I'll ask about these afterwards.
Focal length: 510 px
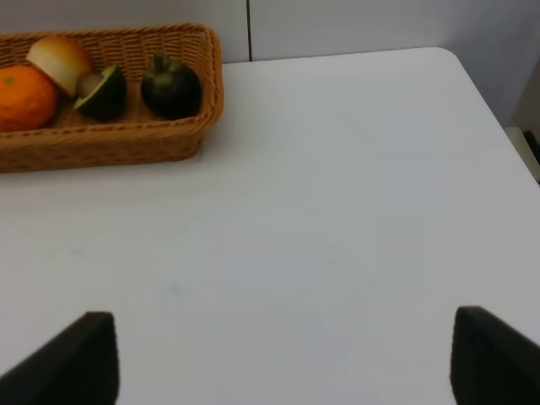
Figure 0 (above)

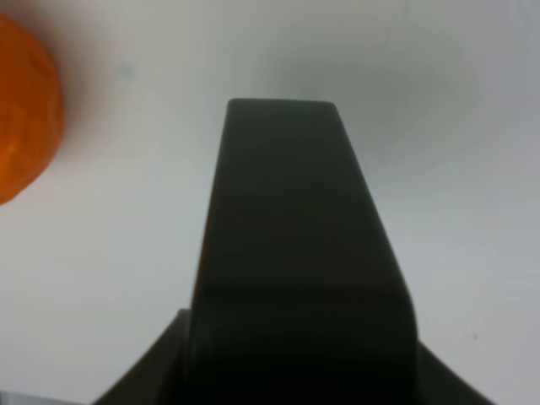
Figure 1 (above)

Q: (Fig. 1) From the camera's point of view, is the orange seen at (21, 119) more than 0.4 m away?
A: no
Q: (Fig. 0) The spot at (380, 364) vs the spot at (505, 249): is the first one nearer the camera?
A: yes
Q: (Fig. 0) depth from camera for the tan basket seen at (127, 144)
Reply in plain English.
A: The tan basket seen at (127, 144) sits about 0.506 m away.
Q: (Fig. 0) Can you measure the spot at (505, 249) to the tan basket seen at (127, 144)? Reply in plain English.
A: 0.367 m or so.
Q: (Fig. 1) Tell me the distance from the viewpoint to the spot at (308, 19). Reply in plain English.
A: The spot at (308, 19) sits about 0.192 m away.
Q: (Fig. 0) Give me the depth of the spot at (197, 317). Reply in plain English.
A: Looks like 0.418 m.
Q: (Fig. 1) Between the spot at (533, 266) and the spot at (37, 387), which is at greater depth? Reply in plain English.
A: The spot at (37, 387) sits farther back.
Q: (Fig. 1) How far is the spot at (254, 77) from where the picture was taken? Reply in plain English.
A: Somewhere near 0.203 m.
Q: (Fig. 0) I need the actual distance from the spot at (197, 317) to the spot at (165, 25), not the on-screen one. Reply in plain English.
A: Around 0.368 m, point to point.
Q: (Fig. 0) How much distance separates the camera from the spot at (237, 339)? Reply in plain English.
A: About 0.404 m.
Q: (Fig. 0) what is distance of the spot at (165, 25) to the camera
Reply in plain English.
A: It's about 0.612 m away.
